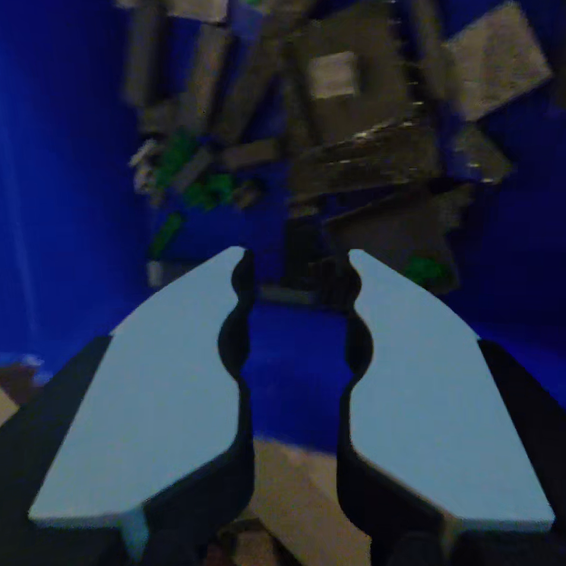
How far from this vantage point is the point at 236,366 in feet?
0.341

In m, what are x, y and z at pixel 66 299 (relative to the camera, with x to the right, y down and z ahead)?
(-0.107, 0.009, 0.243)

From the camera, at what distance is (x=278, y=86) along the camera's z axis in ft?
0.749

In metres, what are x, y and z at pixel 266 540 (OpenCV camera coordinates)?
(-0.008, 0.163, 0.300)

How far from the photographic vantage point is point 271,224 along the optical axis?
25.0 cm

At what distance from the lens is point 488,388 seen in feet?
0.267

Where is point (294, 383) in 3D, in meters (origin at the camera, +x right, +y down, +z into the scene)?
(0.005, 0.039, 0.182)

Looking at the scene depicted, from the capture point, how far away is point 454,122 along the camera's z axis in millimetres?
196

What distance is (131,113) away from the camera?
266mm

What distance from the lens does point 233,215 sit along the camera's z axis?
25.8 cm

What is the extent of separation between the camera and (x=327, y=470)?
10.63 inches

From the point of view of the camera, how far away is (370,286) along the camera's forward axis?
10.8cm
